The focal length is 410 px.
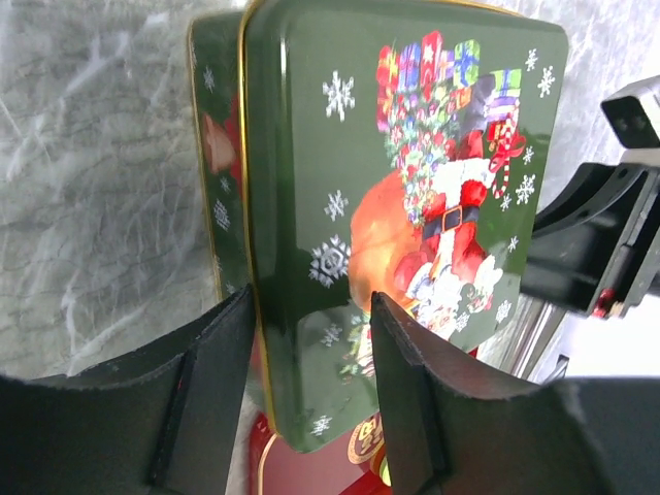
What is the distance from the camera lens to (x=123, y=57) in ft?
0.429

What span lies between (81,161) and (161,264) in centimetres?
4.8

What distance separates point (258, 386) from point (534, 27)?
192mm

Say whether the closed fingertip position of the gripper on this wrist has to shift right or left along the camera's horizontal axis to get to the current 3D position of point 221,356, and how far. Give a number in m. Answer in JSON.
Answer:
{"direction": "left", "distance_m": 0.022}

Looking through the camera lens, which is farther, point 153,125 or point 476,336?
point 476,336

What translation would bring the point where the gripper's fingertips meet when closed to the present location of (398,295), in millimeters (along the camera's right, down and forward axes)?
(34, 1, 16)

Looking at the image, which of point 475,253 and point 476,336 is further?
point 476,336

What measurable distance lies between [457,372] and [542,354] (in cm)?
62.6

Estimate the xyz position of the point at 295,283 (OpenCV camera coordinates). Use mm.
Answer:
(-11, 11, 129)

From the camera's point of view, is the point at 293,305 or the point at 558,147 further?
the point at 558,147

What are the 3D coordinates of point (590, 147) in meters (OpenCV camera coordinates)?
(0.321, -0.125, 0.489)

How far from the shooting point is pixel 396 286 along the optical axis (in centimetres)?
16.2

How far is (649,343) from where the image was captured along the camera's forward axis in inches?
25.93

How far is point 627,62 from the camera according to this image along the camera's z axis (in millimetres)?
484

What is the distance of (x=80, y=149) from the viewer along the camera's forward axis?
130 millimetres

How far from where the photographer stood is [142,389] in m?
0.062

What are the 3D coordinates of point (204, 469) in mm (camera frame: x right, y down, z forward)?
(-29, 51, 93)

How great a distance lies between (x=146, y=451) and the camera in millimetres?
64

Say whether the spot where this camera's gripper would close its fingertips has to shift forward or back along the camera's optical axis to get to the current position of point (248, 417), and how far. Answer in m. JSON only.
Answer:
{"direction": "forward", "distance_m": 0.071}

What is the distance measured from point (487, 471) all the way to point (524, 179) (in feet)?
0.615

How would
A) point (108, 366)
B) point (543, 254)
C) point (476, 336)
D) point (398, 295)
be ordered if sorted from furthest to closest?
point (543, 254) > point (476, 336) > point (398, 295) > point (108, 366)

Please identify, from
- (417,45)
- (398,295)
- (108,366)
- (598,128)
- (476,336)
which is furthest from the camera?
(598,128)

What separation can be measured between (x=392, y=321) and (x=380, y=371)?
0.068 feet

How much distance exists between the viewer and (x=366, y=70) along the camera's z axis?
0.122 m

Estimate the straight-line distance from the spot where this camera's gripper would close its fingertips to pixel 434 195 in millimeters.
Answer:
64

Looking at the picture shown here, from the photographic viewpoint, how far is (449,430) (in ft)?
0.184

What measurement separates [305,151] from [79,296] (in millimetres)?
98
